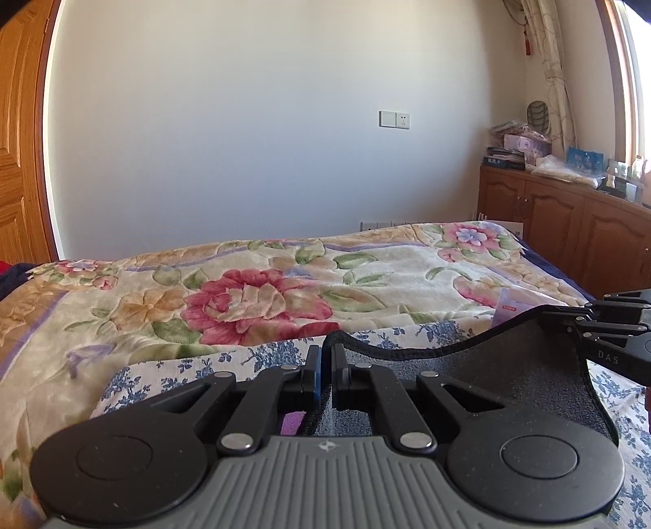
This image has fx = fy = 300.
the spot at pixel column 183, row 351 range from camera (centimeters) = 37.2
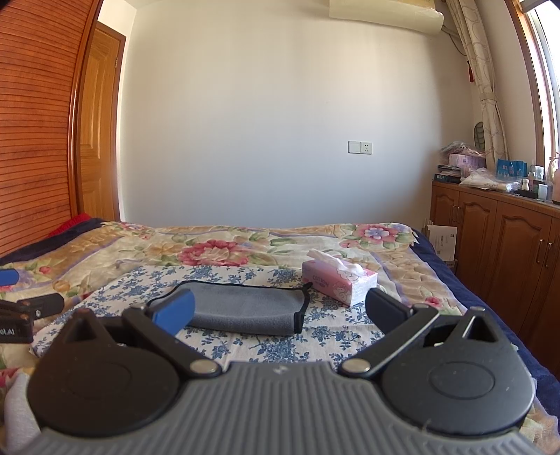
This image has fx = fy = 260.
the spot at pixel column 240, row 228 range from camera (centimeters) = 112.5
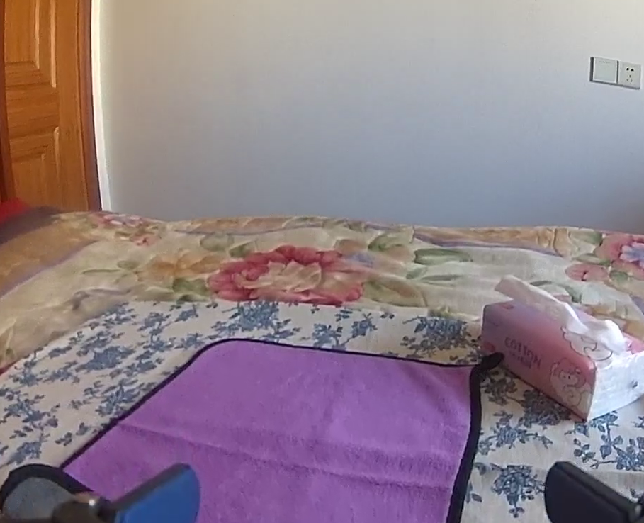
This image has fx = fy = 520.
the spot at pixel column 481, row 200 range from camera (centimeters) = 171.9
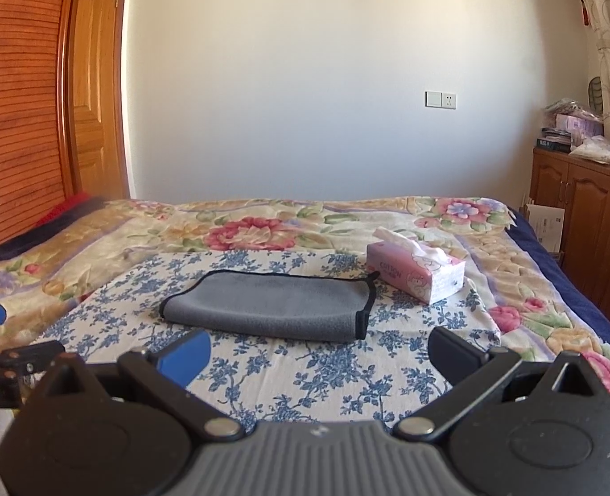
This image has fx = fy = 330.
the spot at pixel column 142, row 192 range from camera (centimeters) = 207.0
